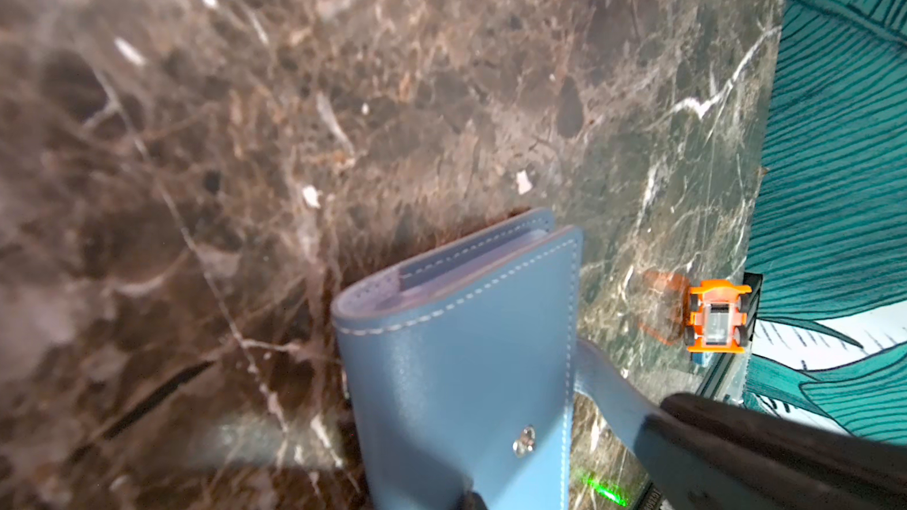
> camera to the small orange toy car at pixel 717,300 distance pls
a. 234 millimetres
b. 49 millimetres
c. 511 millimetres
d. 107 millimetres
a
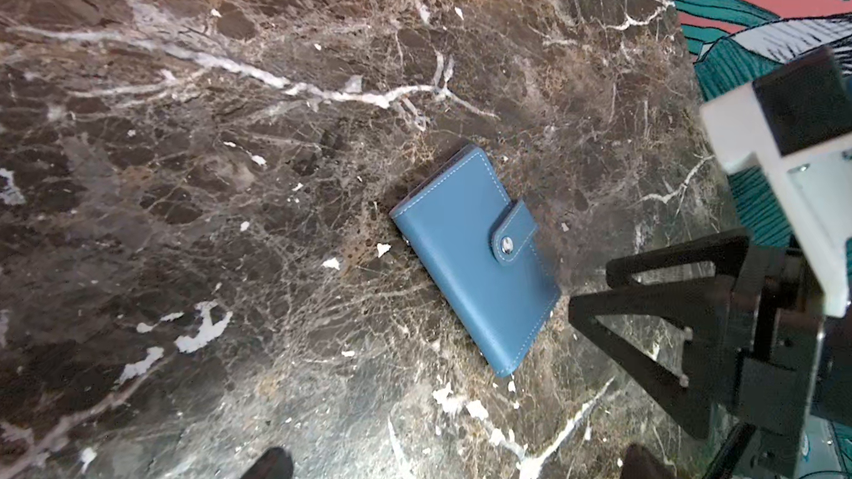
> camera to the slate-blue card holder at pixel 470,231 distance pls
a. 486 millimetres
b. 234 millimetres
b
